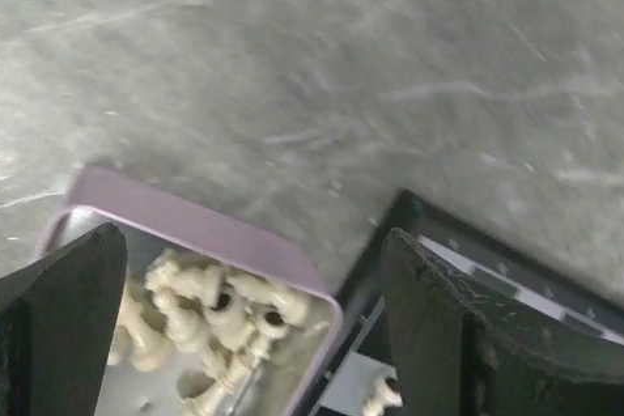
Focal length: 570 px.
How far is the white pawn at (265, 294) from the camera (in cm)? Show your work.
Physical size ≈ 4.0 cm
Edges: (226, 278), (308, 313)
Size in pixels = √((308 - 226)² + (313 - 278)²) = 89 px
Depth = focal length × physical size / size in pixels = 570 × 4.0 / 89 = 25.6 cm
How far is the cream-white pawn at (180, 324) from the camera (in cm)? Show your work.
Physical size ≈ 3.2 cm
Edges: (153, 296), (203, 347)
Size in pixels = √((203 - 153)² + (347 - 296)²) = 71 px
Depth = focal length × physical size / size in pixels = 570 × 3.2 / 71 = 25.7 cm
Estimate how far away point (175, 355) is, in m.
0.261
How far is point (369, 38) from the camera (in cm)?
24.3
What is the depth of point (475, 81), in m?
0.259
